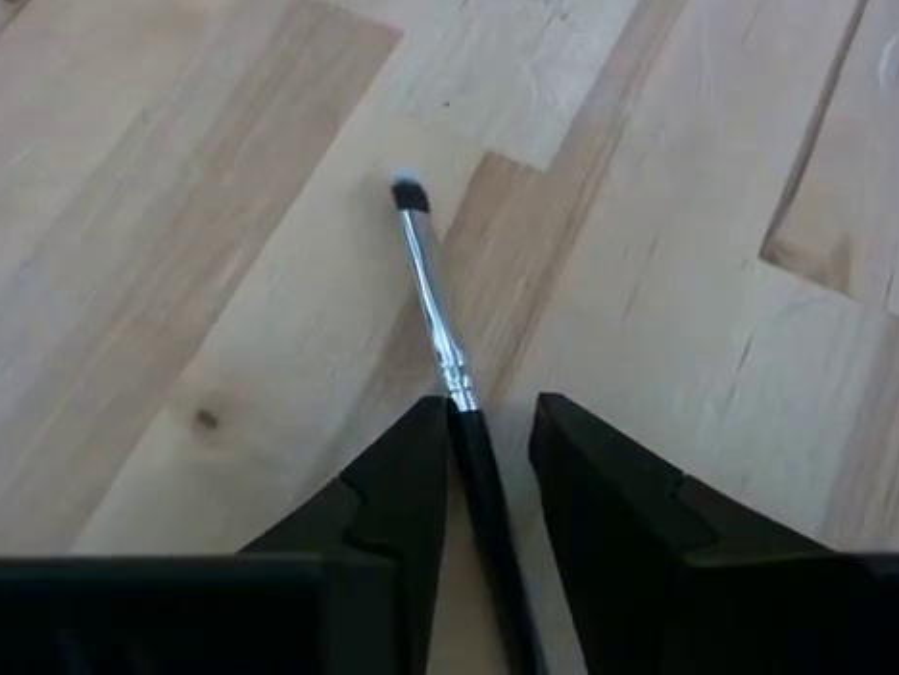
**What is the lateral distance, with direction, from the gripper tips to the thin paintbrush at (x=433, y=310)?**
Left 13 millimeters.

